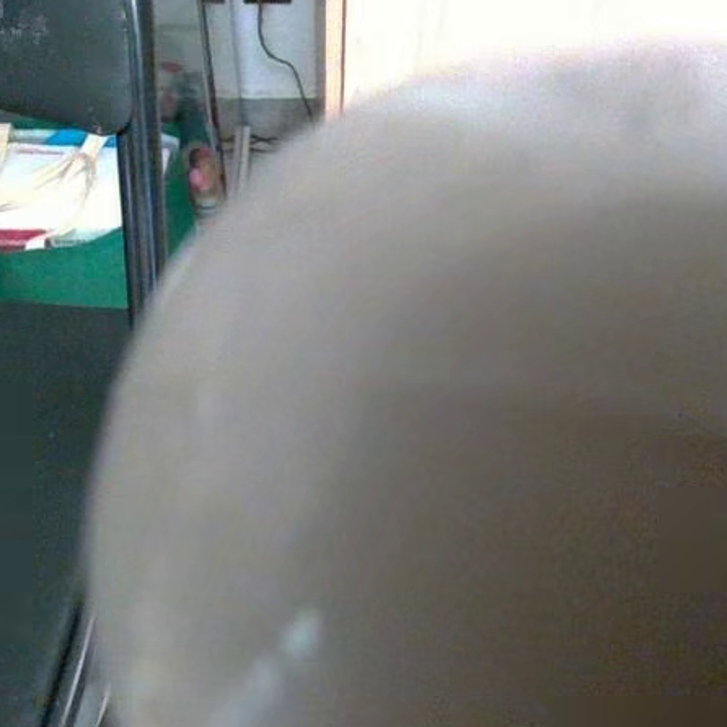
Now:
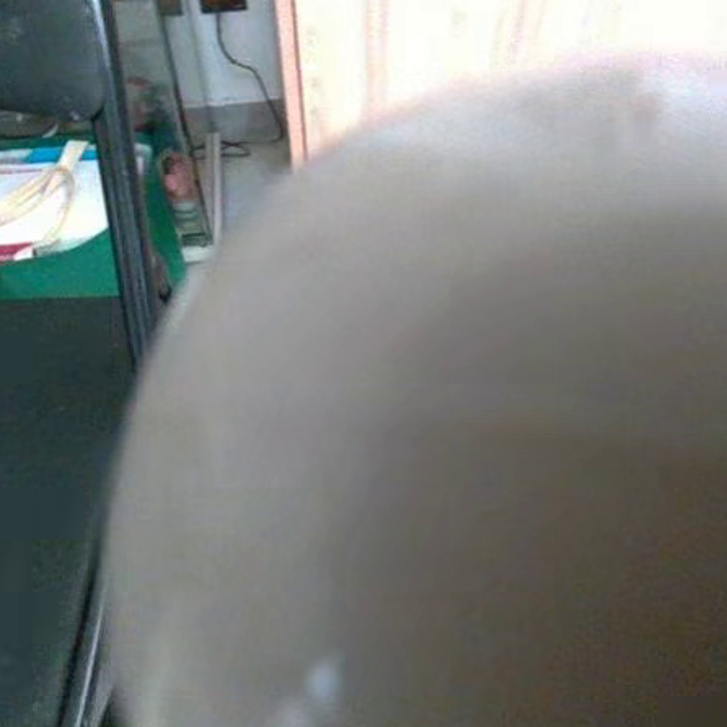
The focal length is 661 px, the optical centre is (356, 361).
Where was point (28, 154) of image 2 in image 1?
[51, 135]
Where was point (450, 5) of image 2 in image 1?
[511, 26]
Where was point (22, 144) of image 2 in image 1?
[45, 124]
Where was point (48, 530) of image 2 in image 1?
[29, 578]
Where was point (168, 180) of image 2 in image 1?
[193, 173]
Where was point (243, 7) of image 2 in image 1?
[288, 0]
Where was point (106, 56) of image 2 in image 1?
[139, 63]
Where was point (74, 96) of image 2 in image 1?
[98, 106]
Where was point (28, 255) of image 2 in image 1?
[40, 243]
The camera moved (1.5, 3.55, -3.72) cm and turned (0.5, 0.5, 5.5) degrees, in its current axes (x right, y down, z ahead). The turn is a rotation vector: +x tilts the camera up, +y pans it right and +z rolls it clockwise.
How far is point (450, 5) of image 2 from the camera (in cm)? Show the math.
Same point in image 1: (511, 26)
Lens distortion: small
Without the rotation = (511, 26) rotated by (-0.5, -0.5, -5.5) degrees = (472, 21)
Disparity in x = 472 - 450 = 22 px
Pixels from centre = 472 - 356 = 116 px
Depth = (focal length * move right - pixels from centre * move ahead) / disparity = (661 * 1.5 - 116 * (-3.72)) / 22 = (991.5 - (-431.52)) / 22 = 1423.02 / 22 = 64.7 cm
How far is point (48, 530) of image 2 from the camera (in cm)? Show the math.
Same point in image 1: (29, 578)
Lens distortion: small
Without the rotation = (29, 578) rotated by (-0.5, -0.5, -5.5) degrees = (44, 616)
Disparity in y = 616 - 530 = 86 px
Pixels from centre = 616 - 361 = 255 px
Depth = (focal length * move down - pixels from centre * move ahead) / disparity = (661 * 3.55 - 255 * (-3.72)) / 86 = (2346.55 - (-948.6)) / 86 = 3295.15 / 86 = 38.3 cm
